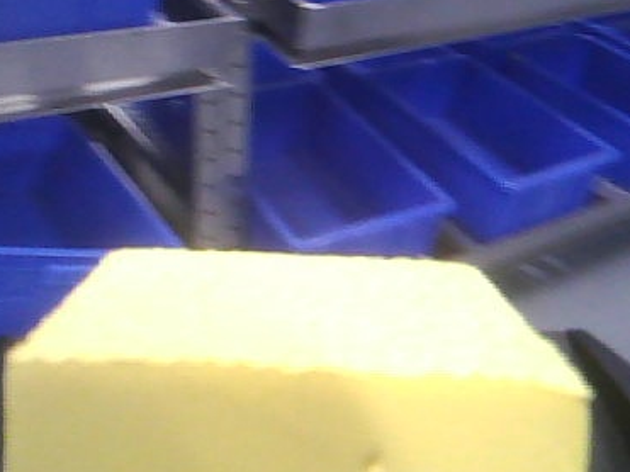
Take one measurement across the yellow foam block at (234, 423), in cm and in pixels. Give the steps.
True size ~ 5.5 cm
Edges: (4, 423), (590, 423)
Size in pixels = 590 - 4 = 586 px
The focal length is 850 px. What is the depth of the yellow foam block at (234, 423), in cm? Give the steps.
Distance from the camera = focal length * true size / size in pixels = 850 * 5.5 / 586 = 8.0 cm
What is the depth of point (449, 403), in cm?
7.9
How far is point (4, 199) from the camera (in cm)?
158.6
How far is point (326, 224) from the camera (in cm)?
174.6
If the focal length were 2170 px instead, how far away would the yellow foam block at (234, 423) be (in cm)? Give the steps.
Distance from the camera = focal length * true size / size in pixels = 2170 * 5.5 / 586 = 20.4 cm
